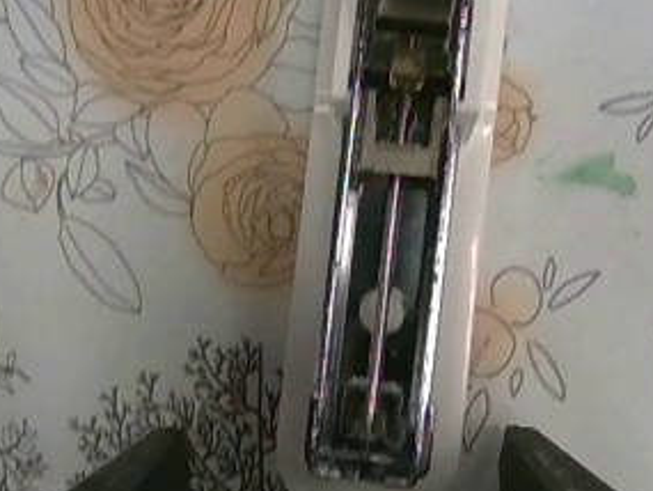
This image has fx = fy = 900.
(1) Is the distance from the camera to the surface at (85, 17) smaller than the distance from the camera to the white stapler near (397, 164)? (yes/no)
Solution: No
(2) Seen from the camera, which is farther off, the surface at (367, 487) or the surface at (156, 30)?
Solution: The surface at (156, 30)
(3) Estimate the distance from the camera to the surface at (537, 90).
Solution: 0.156m
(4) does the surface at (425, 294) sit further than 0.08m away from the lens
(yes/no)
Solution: Yes
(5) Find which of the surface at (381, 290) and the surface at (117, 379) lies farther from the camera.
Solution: The surface at (117, 379)
